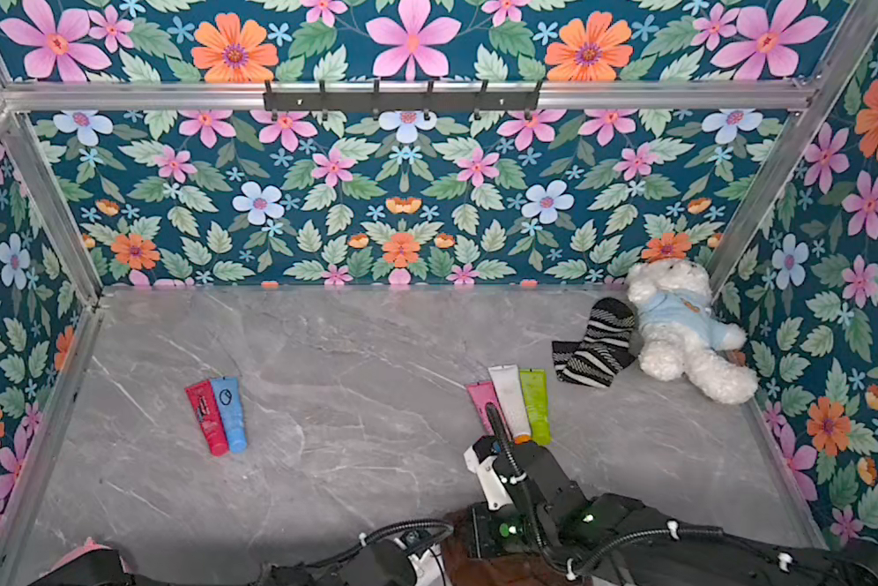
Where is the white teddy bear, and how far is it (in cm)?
(682, 336), 104.6 cm
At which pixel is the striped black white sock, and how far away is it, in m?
(612, 341), 1.118 m
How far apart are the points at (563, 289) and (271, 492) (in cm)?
67.9
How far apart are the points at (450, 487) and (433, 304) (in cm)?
37.9
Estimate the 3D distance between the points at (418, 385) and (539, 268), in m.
0.35
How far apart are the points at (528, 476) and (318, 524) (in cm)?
37.4
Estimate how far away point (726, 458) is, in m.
1.00
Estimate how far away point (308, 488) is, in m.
0.97
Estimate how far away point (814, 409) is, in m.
0.99
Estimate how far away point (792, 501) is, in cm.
100.5
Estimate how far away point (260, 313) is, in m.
1.18
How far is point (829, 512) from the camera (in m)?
0.95
